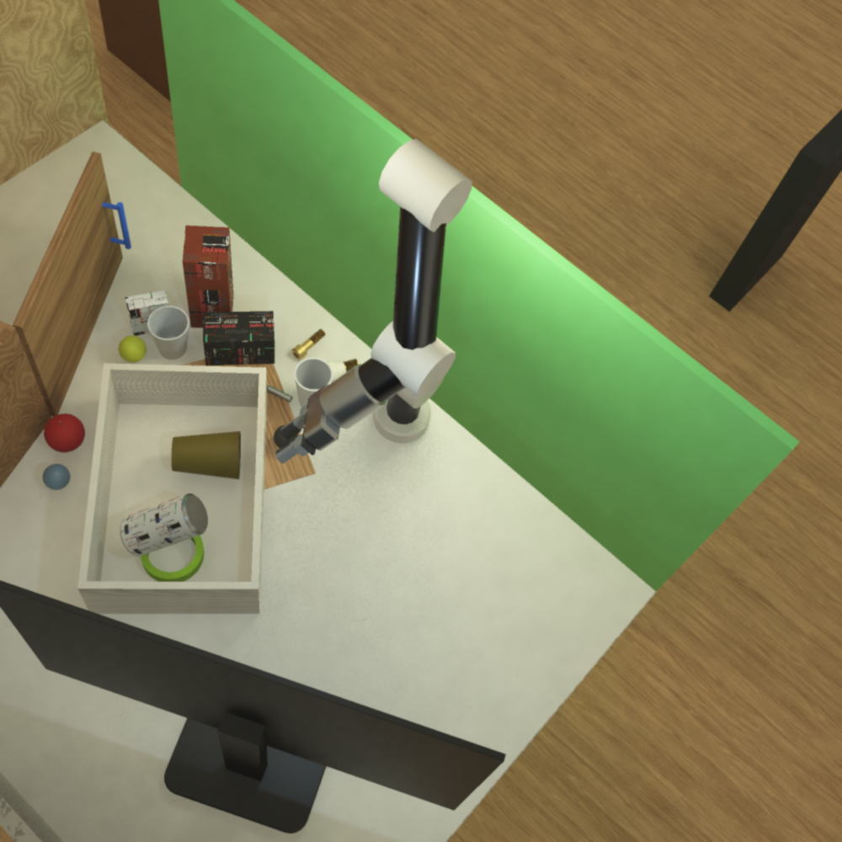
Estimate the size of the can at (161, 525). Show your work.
Real span ~ 13.4 cm
Edge pixels: (121, 540), (205, 510)
Apparent span = sqrt((205 - 121)**2 + (540 - 510)**2) = 89 px
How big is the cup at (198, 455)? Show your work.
Real span ~ 11.1 cm
Edge pixels: (171, 455), (240, 455)
Apparent span = 240 - 171 = 69 px
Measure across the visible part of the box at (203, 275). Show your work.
Real span ~ 7.9 cm
Edge pixels: (184, 277), (231, 274)
Apparent span = sqrt((231 - 184)**2 + (277 - 274)**2) = 47 px
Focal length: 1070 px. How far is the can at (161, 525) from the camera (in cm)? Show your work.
Depth = focal length * real span / apparent span = 1070 * 13.4 / 89 = 161.1 cm
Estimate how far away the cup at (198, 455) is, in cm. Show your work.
Depth = focal length * real span / apparent span = 1070 * 11.1 / 69 = 172.1 cm
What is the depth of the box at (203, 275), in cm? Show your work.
Depth = focal length * real span / apparent span = 1070 * 7.9 / 47 = 179.9 cm
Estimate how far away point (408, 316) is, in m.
1.33
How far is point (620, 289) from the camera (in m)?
2.83
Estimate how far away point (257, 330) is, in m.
1.84
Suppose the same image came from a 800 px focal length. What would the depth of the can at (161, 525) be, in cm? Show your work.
Depth = focal length * real span / apparent span = 800 * 13.4 / 89 = 120.4 cm
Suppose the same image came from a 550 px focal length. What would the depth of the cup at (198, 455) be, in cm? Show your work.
Depth = focal length * real span / apparent span = 550 * 11.1 / 69 = 88.5 cm
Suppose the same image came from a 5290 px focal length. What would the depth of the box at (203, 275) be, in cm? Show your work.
Depth = focal length * real span / apparent span = 5290 * 7.9 / 47 = 889.2 cm
